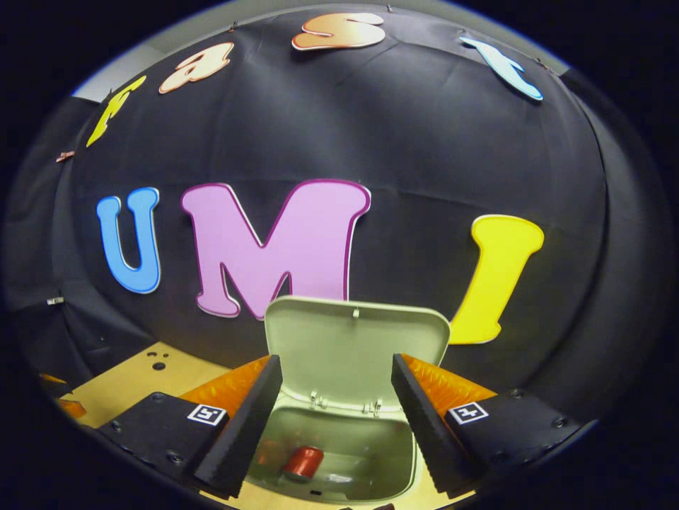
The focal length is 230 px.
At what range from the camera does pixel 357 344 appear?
205 millimetres

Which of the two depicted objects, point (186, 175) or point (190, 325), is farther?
point (190, 325)

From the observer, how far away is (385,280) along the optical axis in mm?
354

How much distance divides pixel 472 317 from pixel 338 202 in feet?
1.09

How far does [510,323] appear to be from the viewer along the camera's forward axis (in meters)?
0.35

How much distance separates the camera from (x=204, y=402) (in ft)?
0.22

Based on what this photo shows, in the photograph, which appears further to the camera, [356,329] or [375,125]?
[375,125]

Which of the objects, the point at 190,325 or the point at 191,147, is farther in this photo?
the point at 190,325

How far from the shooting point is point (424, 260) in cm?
33.4

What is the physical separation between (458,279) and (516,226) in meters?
0.15

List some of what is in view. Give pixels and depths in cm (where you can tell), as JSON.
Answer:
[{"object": "lid", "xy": [355, 347], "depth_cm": 20.6}, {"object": "garbage bin", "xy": [335, 460]}, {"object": "red pop can", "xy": [302, 461]}, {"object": "tabletop", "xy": [123, 387]}]

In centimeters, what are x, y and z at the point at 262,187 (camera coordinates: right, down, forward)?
(-12.1, -12.1, 32.8)

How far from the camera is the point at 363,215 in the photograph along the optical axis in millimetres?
324

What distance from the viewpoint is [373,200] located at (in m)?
0.32

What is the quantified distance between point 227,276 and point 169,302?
0.791 ft

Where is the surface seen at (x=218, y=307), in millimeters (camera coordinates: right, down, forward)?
(-251, 121, 414)

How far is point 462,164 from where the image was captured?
0.28 meters

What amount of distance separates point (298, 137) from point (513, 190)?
0.36m
